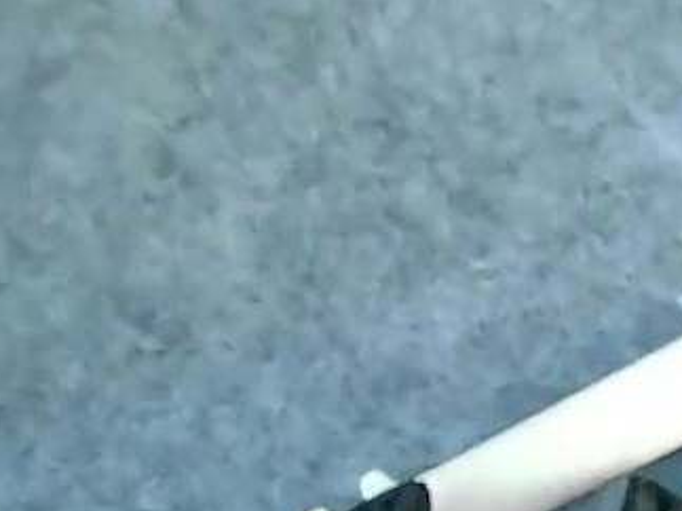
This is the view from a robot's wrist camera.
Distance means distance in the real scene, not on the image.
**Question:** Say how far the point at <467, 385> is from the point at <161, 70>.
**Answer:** approx. 58mm

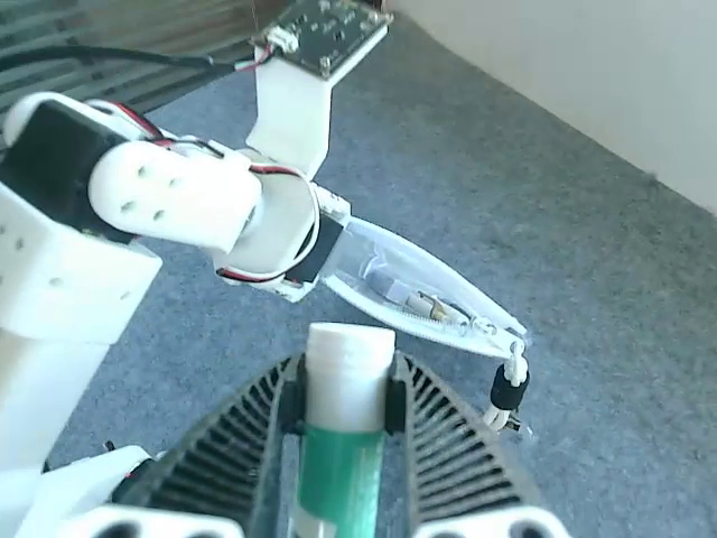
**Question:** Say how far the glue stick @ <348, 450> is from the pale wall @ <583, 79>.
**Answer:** approx. 555mm

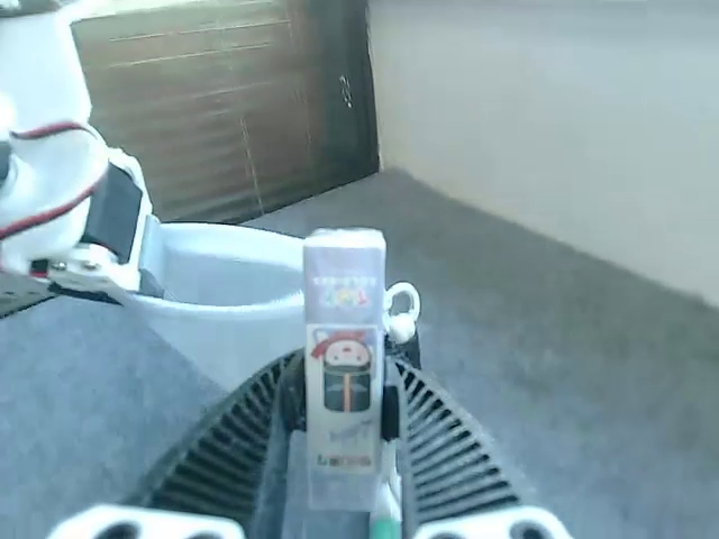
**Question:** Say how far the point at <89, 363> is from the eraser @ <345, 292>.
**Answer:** approx. 434mm

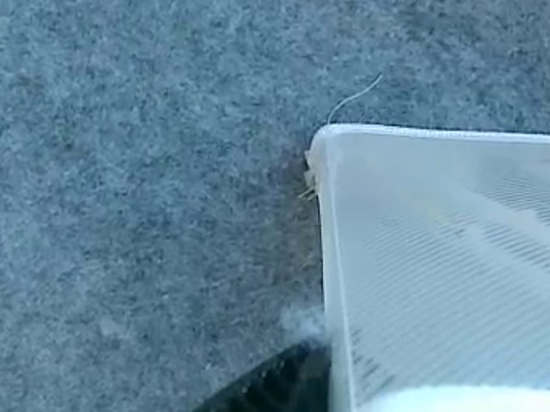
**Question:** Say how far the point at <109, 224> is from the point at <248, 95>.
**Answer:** approx. 75mm

